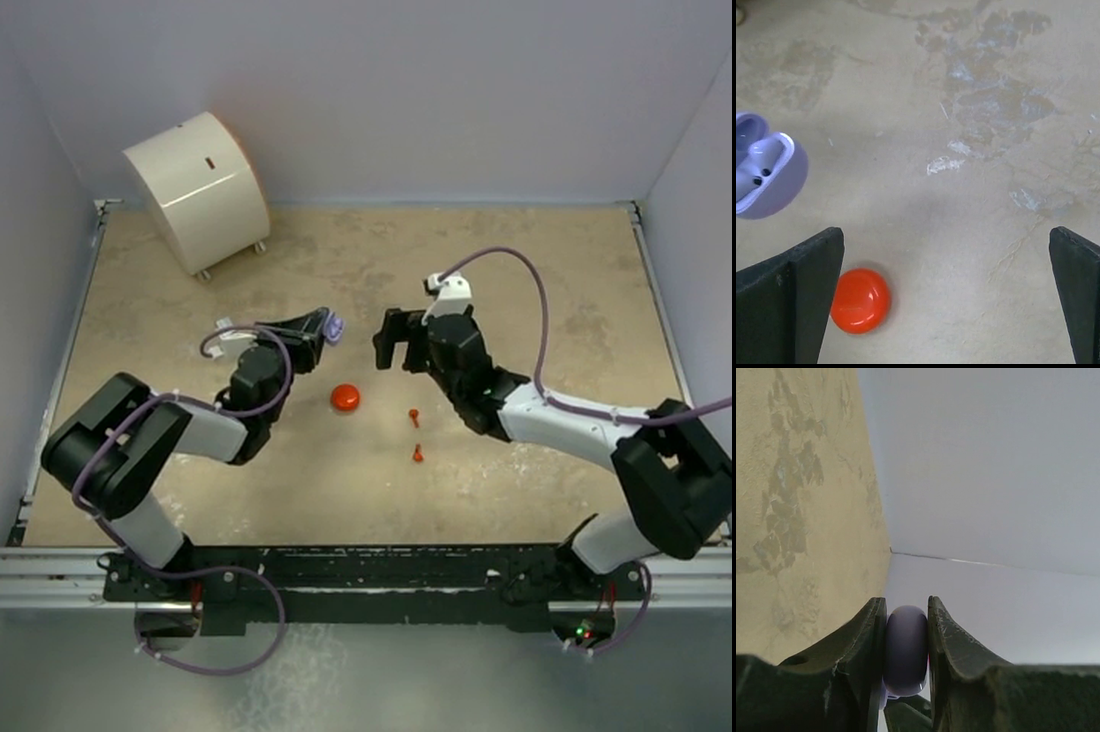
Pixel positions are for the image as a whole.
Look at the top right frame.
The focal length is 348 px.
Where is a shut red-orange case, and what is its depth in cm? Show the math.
Position in the image: (860, 300)
Endpoints: (853, 333), (871, 269)
Size in pixels = sqrt((871 - 853)^2 + (333 - 269)^2) = 66 px
True size: about 4.9 cm
Distance = focal length * true size / size in pixels = 348 * 4.9 / 66 = 25.8 cm
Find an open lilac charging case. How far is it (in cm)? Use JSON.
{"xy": [747, 164], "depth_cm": 17.4}
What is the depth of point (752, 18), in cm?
41.5
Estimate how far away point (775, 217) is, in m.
0.328
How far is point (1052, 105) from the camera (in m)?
0.281
